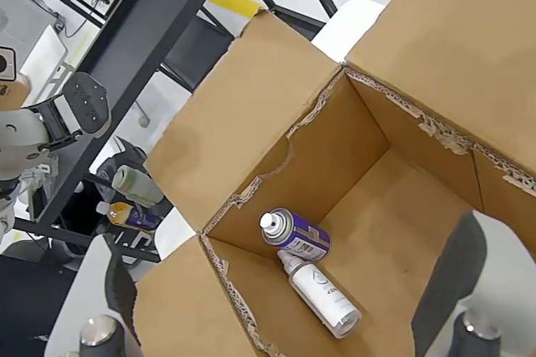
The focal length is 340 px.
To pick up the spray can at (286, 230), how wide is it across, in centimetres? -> Just about 4.1 centimetres.
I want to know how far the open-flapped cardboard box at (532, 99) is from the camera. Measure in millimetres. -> It's roughly 218 millimetres from the lens.
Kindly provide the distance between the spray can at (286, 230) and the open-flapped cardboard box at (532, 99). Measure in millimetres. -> Just about 249 millimetres.
